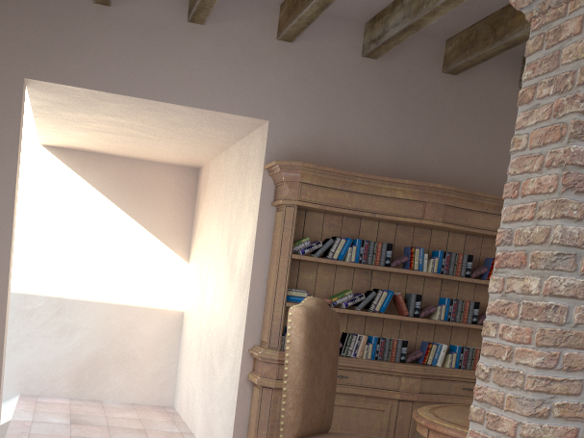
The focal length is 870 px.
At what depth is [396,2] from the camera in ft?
17.0

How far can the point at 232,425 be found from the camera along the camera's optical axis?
17.8ft

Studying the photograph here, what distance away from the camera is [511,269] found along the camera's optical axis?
297 cm

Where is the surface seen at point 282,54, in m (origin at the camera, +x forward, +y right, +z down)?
(5.56, -0.06, -0.95)

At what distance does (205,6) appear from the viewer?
5.09 m

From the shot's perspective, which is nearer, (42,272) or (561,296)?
(561,296)

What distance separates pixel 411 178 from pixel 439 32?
0.87m

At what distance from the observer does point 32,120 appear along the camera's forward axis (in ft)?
26.3

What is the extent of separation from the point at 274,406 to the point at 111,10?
2.45 m

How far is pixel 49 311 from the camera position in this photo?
795 centimetres

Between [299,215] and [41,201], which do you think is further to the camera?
[41,201]

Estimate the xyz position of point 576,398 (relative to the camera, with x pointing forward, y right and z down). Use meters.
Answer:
(2.73, 0.91, 0.56)

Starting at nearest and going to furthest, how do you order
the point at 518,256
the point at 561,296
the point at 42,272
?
1. the point at 561,296
2. the point at 518,256
3. the point at 42,272

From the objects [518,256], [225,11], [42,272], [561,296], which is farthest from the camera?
[42,272]

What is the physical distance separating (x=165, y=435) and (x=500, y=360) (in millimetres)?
4279

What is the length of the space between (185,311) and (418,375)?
3360mm

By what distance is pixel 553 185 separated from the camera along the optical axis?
110 inches

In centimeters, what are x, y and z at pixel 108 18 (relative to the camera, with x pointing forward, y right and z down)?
(531, -104, -110)

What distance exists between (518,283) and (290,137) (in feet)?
9.35

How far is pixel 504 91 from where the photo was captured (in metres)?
5.91

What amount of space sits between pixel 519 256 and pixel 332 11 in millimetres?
2991

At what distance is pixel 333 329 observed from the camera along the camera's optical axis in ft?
14.7
